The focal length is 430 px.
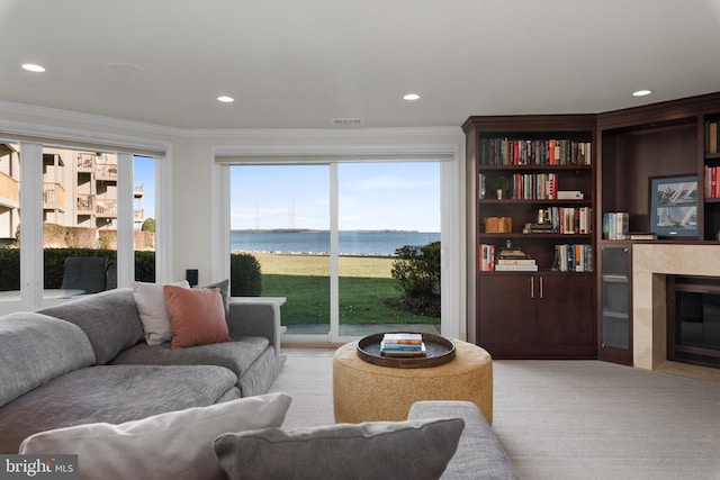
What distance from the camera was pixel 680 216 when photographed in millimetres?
3941

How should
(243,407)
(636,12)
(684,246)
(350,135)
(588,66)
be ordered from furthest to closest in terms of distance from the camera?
(350,135) → (684,246) → (588,66) → (636,12) → (243,407)

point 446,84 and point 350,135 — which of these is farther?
point 350,135

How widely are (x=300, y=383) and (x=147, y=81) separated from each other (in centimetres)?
261

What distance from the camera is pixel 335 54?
2736mm

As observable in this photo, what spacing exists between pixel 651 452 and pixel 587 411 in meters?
0.56

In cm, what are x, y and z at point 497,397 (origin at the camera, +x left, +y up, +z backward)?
(-104, -119, -327)

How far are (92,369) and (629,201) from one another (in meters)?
4.69

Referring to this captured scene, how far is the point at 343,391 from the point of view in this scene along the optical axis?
254cm

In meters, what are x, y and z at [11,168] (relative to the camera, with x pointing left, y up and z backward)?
(3.14, 0.65, -3.91)

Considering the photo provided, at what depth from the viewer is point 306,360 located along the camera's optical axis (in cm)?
421

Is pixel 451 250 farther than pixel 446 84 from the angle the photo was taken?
Yes

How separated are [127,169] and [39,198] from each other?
0.82 m

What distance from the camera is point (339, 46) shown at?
2.62 m

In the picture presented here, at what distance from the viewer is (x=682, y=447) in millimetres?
2486

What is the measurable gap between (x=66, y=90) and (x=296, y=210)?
2.38 metres

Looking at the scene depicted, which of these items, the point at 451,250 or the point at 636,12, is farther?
the point at 451,250

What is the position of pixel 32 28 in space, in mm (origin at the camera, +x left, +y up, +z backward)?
(1822, 1175, -2408)

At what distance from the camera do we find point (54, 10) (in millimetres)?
2209

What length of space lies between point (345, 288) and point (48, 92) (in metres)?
3.28

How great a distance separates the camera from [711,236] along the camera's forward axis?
3.82m

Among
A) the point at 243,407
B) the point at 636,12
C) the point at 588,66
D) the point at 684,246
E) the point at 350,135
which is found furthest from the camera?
the point at 350,135

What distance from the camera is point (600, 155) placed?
165 inches
